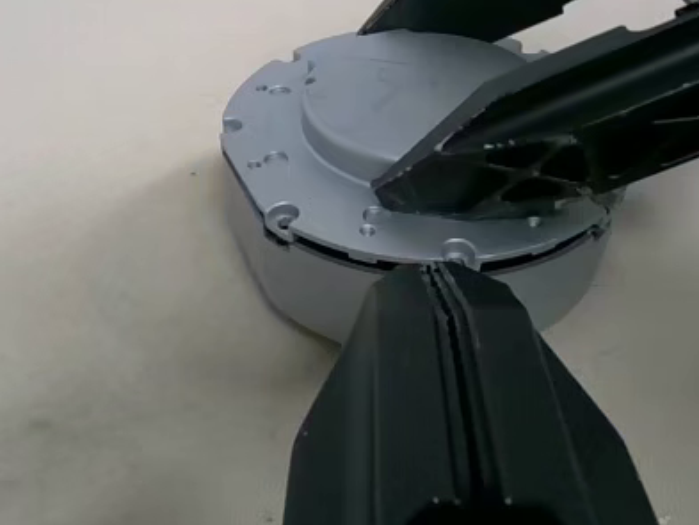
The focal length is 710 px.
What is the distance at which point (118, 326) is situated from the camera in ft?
0.490

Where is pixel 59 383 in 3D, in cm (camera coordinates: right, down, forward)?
(-5.7, 2.4, 13.9)

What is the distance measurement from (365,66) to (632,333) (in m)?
0.083

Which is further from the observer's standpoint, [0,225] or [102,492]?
[0,225]

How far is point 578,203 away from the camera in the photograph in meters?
0.129

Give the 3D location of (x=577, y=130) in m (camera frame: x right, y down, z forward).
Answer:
(0.034, -0.020, 0.103)

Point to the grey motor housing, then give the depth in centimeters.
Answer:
[317, 292], 13.1 centimeters

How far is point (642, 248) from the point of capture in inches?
6.58

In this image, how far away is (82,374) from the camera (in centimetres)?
14.0

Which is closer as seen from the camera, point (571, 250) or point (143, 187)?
point (571, 250)

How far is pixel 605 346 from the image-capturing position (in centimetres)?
14.8

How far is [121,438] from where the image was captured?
0.427ft

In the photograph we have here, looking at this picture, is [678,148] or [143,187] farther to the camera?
[143,187]

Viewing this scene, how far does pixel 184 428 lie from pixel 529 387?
0.278ft

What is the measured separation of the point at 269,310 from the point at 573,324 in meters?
0.066

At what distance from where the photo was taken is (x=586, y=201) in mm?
130

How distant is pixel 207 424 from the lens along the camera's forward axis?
0.133m

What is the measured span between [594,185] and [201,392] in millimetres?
83
